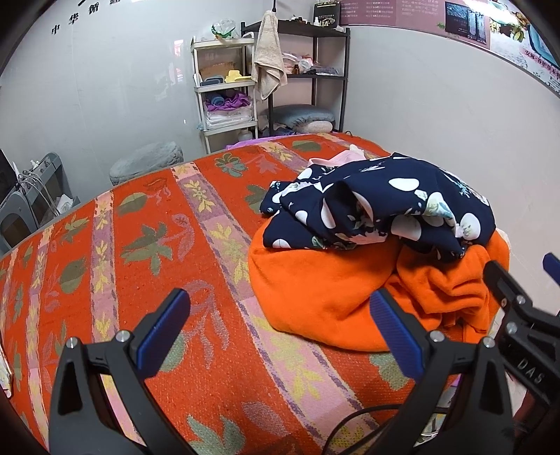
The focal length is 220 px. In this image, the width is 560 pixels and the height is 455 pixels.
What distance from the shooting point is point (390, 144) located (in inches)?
44.37

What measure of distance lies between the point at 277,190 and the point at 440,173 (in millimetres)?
289

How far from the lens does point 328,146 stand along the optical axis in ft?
1.93

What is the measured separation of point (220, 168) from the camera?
486 mm

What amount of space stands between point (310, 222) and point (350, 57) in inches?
55.23

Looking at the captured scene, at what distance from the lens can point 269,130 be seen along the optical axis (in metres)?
1.20

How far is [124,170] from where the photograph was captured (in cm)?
66.6

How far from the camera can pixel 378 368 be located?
7.24 inches

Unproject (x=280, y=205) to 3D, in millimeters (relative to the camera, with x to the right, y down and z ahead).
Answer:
(-3, -35, 356)

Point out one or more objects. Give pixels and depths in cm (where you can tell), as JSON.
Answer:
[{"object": "grey stool", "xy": [147, 165], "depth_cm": 68.5}, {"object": "crumpled orange garment", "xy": [333, 291], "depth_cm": 23.3}, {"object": "navy floral garment", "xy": [382, 207], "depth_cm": 17.5}, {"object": "black rack", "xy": [315, 77], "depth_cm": 105.4}, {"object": "pink garment", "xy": [336, 158]}, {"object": "red floral cover", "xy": [140, 252], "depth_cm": 30.5}]

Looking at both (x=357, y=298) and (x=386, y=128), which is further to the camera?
(x=386, y=128)

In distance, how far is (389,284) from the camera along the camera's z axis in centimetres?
23.3

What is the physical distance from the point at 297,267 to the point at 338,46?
1545 mm

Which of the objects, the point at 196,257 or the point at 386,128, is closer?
the point at 196,257

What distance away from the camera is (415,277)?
0.20 meters

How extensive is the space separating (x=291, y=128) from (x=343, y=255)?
3.858 ft

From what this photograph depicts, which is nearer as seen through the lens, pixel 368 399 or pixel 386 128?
pixel 368 399

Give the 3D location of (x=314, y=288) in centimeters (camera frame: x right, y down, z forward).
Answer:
(3.8, 7.3, 24.2)
